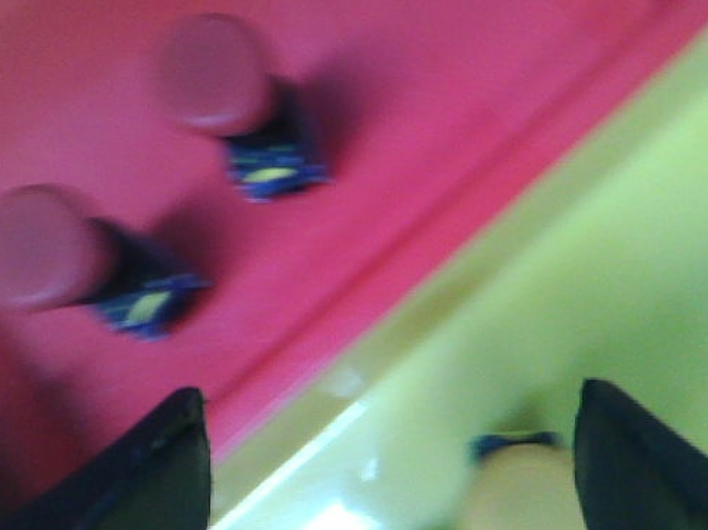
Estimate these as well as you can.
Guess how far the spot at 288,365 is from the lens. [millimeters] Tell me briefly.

Approximately 239 mm.

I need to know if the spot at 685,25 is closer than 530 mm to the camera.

yes

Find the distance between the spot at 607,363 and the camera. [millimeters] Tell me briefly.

It's about 247 mm away.

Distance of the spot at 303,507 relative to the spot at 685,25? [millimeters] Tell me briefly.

~210 mm

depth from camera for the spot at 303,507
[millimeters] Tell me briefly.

The camera is 261 mm from the spot at 303,507.

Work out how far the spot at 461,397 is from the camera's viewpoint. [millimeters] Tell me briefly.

Close to 256 mm.

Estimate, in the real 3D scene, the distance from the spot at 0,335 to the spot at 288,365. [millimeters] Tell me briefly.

roughly 118 mm

